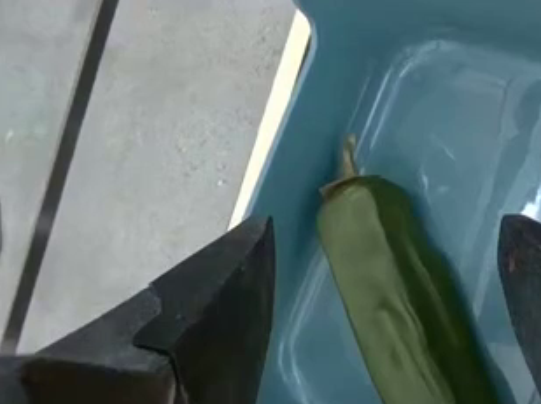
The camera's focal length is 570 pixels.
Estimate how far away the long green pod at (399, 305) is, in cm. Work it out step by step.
True size ~ 4.4 cm
Edges: (351, 323), (456, 285)
Apparent size = sqrt((456 - 351)**2 + (323 - 285)**2) = 112 px
Depth = focal length * true size / apparent size = 570 * 4.4 / 112 = 22.4 cm
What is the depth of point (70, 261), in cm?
152.1
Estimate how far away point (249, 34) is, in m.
1.36
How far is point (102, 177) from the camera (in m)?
1.51
